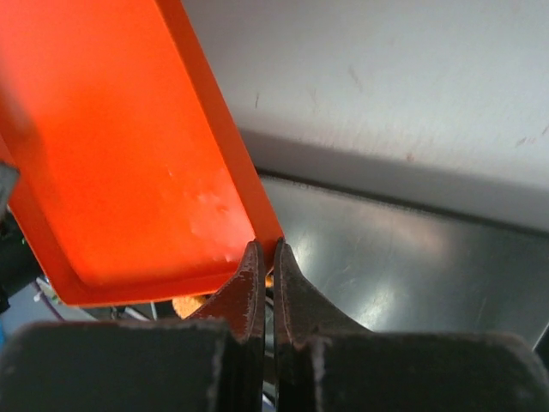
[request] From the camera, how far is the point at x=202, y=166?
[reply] around 6.2 in
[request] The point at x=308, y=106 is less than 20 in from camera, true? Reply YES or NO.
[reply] YES
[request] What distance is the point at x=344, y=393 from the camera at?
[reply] around 1.2 in
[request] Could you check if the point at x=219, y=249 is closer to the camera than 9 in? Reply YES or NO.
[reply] YES
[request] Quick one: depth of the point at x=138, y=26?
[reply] around 5.9 in
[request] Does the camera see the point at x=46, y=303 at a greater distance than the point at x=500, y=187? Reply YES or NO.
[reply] YES
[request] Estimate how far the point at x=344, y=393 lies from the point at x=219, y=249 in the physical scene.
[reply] around 5.6 in
